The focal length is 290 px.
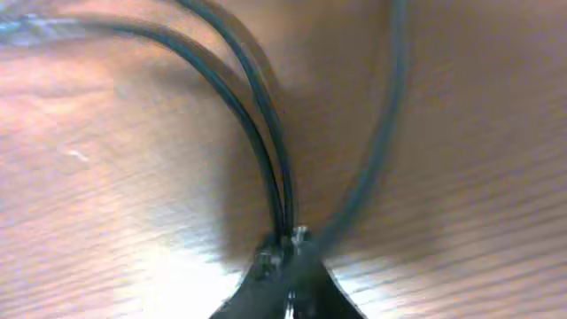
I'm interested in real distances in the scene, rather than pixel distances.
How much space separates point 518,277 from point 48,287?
204 millimetres

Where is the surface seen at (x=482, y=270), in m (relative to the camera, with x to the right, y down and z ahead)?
(0.083, 0.047, 0.118)

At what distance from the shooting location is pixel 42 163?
13.2 cm

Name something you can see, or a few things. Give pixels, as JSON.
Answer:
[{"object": "black strands", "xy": [255, 135]}]

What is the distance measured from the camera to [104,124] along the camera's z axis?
130mm

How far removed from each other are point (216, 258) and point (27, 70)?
124mm

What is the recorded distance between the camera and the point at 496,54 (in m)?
0.12

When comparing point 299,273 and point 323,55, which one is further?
point 323,55

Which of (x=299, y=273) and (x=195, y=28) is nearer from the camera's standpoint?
(x=299, y=273)

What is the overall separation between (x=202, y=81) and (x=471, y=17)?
0.12 metres

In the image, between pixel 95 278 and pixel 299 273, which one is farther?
pixel 95 278

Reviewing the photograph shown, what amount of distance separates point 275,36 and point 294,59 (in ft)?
0.04

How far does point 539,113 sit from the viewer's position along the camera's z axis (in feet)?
0.39

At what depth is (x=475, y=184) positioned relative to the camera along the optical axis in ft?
0.39

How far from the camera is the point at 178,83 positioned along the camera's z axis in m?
0.13

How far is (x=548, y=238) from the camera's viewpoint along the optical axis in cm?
11.6

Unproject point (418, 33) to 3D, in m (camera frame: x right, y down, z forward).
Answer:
(0.058, -0.053, 0.121)

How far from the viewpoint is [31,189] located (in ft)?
0.43
